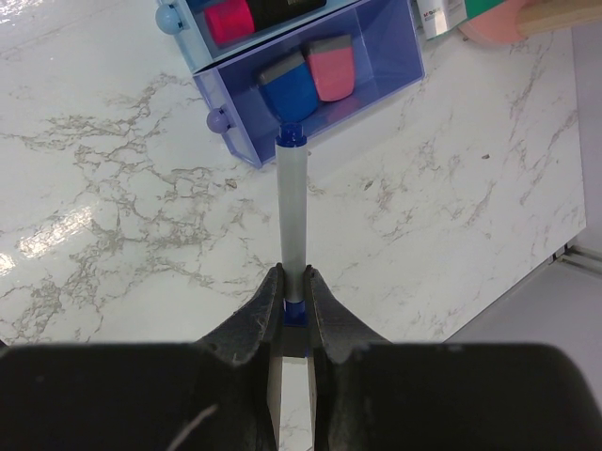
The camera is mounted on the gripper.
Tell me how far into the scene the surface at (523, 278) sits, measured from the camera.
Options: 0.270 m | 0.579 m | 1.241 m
0.579 m

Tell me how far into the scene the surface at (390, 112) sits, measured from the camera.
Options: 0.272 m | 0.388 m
0.388 m

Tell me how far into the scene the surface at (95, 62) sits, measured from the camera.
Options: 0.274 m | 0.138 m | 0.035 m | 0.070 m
0.274 m

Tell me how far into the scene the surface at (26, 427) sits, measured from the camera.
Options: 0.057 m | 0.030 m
0.030 m

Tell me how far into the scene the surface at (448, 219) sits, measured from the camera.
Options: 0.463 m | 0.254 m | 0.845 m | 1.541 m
0.463 m

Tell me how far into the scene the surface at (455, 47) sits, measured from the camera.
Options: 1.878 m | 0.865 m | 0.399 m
0.399 m

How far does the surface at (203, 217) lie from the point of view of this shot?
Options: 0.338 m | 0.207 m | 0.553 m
0.338 m

